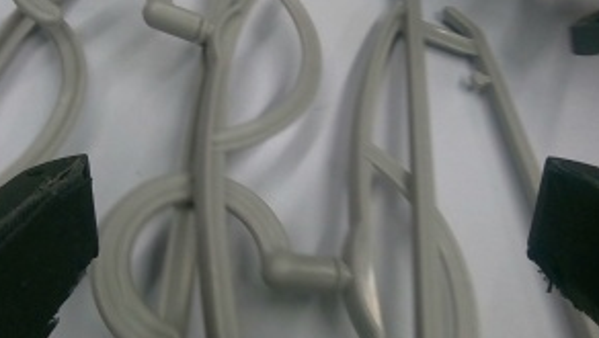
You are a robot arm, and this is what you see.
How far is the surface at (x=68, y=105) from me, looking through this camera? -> It's 17.6 cm away.
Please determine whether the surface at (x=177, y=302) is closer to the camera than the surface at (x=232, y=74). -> yes
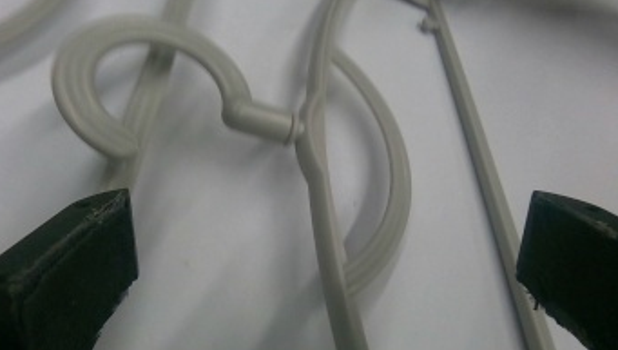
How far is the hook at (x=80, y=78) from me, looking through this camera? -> It's 13.0 cm away.
